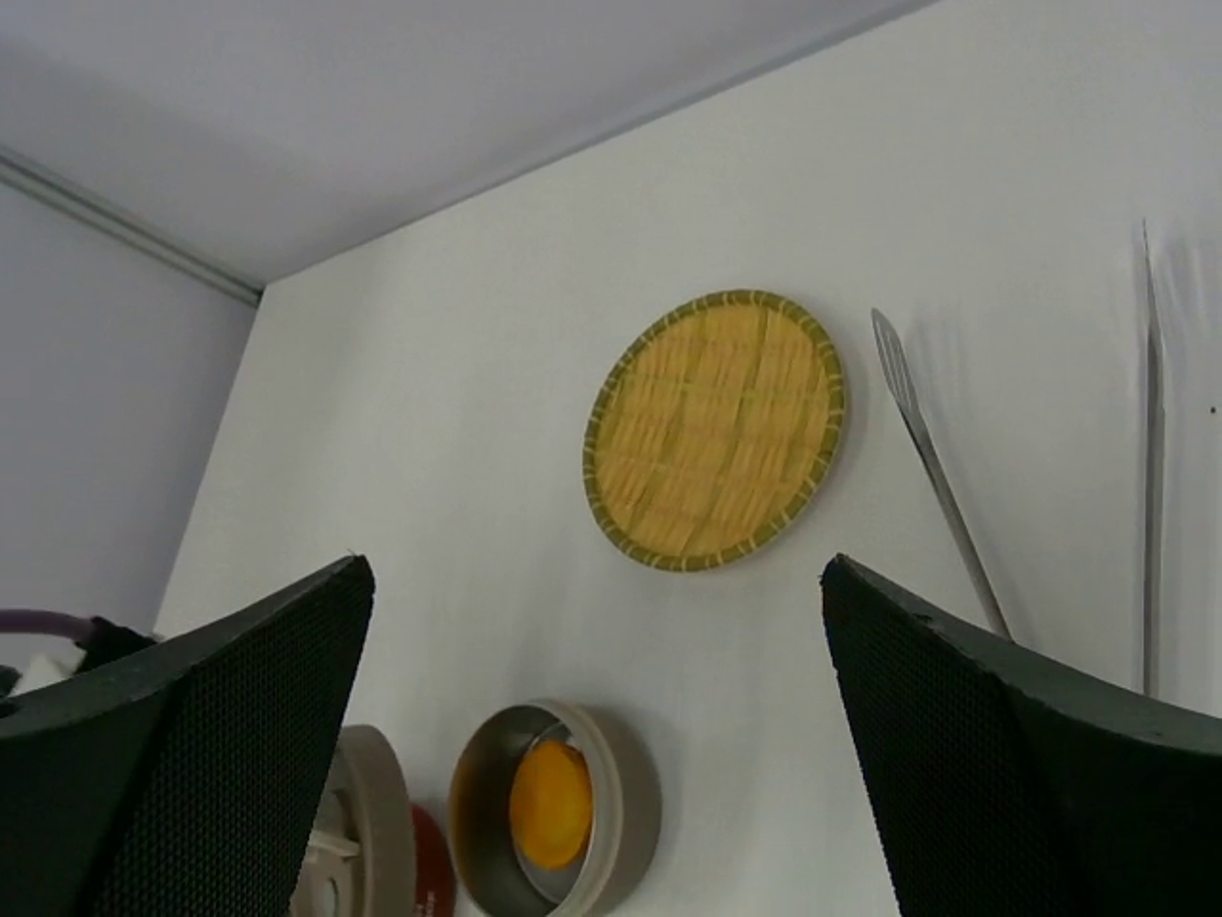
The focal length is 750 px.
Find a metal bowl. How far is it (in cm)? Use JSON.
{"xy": [503, 879], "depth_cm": 42.1}
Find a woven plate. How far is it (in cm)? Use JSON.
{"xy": [718, 411], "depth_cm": 45.9}
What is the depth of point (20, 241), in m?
0.849
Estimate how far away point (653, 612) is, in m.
0.447
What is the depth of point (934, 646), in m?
0.099
